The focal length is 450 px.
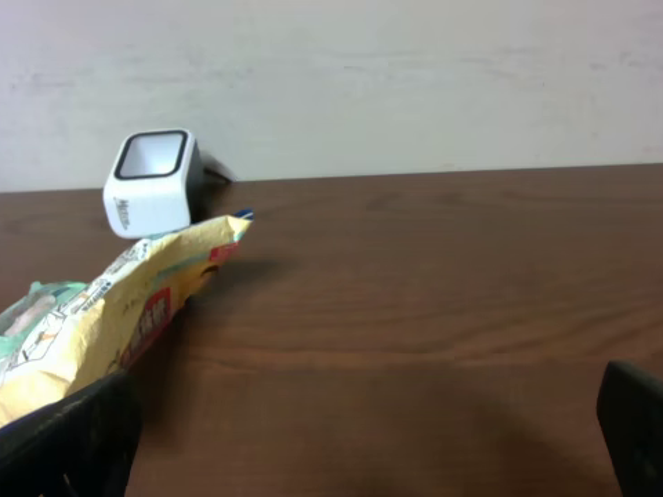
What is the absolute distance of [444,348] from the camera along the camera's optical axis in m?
0.327

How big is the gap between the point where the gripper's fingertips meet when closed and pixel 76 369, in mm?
190

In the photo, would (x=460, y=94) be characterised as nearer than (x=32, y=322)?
No

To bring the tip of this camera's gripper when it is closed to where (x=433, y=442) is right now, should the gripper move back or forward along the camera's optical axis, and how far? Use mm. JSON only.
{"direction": "forward", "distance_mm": 168}

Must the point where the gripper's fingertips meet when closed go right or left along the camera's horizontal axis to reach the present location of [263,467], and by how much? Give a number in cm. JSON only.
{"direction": "left", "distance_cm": 4.5}

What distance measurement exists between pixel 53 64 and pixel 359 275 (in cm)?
47.1

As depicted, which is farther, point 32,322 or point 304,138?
point 304,138

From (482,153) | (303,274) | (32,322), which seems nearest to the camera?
(32,322)

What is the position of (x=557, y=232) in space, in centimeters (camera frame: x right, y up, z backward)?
(23.4, 1.6, -44.8)

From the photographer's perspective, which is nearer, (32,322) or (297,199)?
(32,322)

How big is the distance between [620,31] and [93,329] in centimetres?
61.5

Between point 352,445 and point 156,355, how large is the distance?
172mm

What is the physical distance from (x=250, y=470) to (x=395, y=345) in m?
0.132

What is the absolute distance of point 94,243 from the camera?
20.29 inches

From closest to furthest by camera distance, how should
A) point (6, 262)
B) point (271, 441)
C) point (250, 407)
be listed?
point (271, 441) < point (250, 407) < point (6, 262)

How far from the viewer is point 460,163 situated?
23.67 inches

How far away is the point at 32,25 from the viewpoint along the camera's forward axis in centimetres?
54.8

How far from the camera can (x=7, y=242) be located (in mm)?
538

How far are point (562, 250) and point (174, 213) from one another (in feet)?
1.320

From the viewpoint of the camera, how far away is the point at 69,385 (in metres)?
0.223

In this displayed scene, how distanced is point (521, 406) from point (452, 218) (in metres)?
0.256

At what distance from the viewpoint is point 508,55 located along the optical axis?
0.527 meters

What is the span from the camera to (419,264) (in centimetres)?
42.2

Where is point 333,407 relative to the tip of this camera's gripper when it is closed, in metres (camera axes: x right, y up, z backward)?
(-0.005, -0.069, -0.198)

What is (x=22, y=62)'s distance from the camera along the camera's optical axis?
0.572m

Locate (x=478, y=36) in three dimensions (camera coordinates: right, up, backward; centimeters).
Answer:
(17.5, 25.2, -51.9)

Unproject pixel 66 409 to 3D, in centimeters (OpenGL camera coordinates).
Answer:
(-4.4, -2.7, -7.8)
